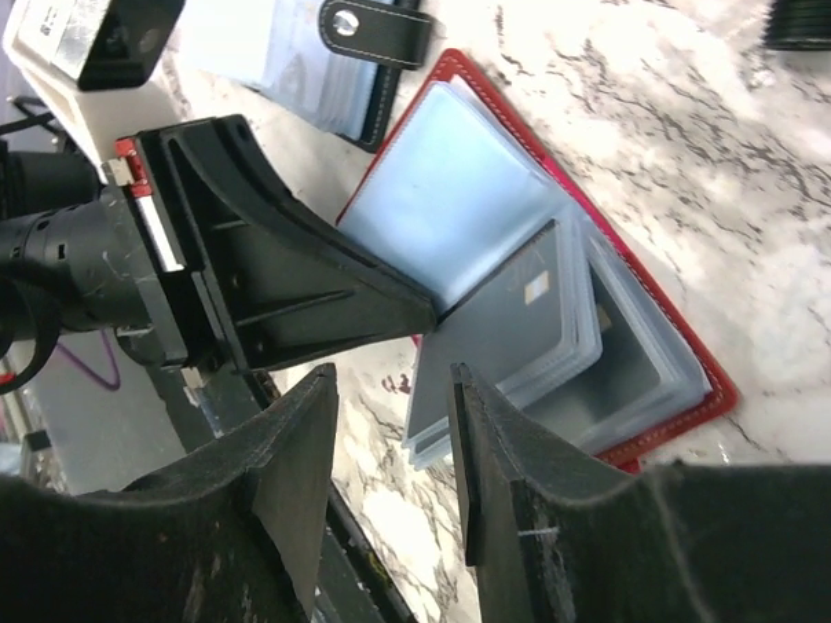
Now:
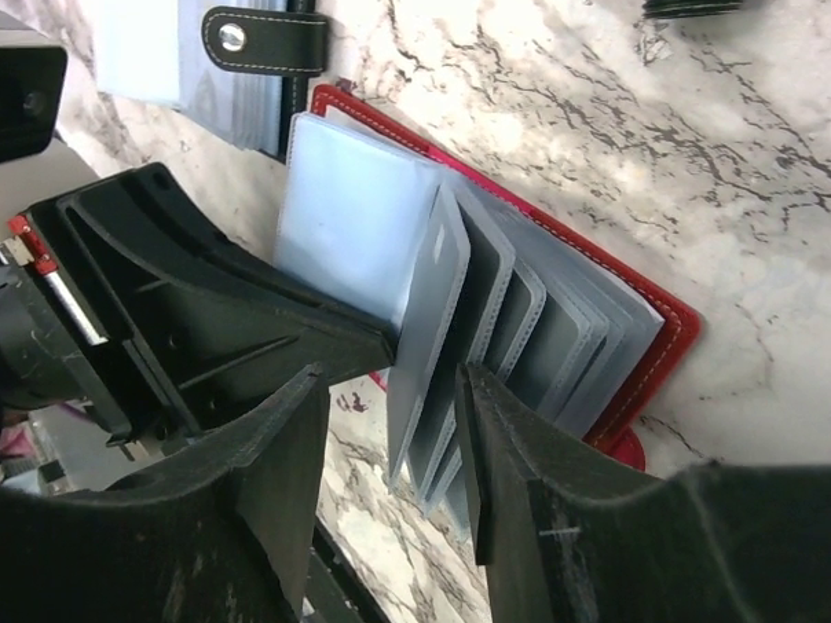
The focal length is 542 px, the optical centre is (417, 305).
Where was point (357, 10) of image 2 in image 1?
[463, 14]
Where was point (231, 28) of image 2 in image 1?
[346, 14]
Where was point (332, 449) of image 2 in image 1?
[369, 429]
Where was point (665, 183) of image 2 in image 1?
[754, 196]
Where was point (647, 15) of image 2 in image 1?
[761, 45]
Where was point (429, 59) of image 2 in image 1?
[533, 66]
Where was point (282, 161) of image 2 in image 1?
[362, 146]
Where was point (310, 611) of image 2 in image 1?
[316, 592]
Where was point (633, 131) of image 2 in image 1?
[729, 147]
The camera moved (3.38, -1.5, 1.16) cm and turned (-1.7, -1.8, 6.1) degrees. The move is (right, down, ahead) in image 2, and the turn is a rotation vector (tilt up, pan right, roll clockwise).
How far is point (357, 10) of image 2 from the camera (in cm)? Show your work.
In image 1: (463, 14)
Lens distortion: small
Without the rotation = (463, 14) rotated by (1.7, 1.8, -6.1) degrees = (448, -12)
Parallax in x = 448 - 357 = 91 px
Pixels from centre = 448 - 417 = 31 px
Depth = (focal length * move right - pixels from centre * move ahead) / parallax = (542 * 3.38 - 31 * 1.16) / 91 = (1831.96 - 35.96) / 91 = 1796 / 91 = 19.7 cm
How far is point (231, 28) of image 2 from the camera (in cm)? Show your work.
In image 1: (346, 14)
Lens distortion: small
Without the rotation = (346, 14) rotated by (1.7, 1.8, -6.1) degrees = (331, 3)
Parallax in x = 331 - 231 = 100 px
Pixels from centre = 331 - 417 = -86 px
Depth = (focal length * move right - pixels from centre * move ahead) / parallax = (542 * 3.38 - (-86) * 1.16) / 100 = (1831.96 - (-99.76)) / 100 = 1931.72 / 100 = 19.3 cm
